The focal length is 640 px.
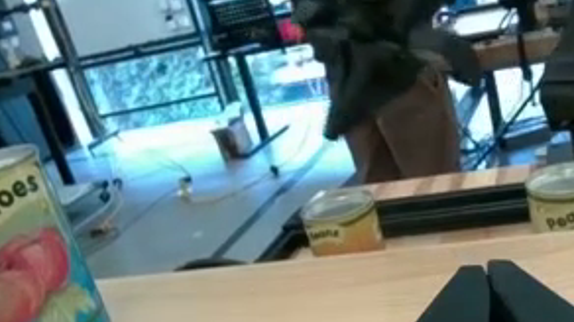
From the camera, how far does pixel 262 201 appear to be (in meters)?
3.516

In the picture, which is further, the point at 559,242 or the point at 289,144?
the point at 289,144

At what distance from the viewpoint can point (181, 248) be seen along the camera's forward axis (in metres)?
3.151

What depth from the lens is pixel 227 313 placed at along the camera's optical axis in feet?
1.087

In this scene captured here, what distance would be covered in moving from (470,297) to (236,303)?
26.3 cm

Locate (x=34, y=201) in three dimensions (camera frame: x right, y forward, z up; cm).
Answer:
(-11.3, 32.0, -1.9)

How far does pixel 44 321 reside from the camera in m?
0.322

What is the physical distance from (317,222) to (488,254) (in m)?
0.269

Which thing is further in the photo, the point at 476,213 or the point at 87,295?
the point at 476,213

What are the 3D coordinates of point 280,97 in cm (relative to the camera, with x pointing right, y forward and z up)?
(-3.0, 478.5, 46.6)

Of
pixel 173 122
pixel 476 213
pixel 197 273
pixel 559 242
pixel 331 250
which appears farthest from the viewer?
pixel 173 122

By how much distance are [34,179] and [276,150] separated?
4.167 metres

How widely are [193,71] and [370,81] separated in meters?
4.503

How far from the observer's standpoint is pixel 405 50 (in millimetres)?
454

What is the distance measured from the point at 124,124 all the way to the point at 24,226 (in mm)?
5055

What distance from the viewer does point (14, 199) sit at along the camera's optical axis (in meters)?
0.313

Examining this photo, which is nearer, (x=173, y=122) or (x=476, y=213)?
(x=476, y=213)

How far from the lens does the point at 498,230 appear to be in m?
0.654

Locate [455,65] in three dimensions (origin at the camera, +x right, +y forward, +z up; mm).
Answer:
(114, 424, 66)

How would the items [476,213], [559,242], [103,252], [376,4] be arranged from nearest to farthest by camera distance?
[559,242] → [376,4] → [476,213] → [103,252]

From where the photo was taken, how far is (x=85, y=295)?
0.337m

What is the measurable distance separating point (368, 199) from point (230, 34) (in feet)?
12.829

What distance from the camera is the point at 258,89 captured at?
15.794 feet
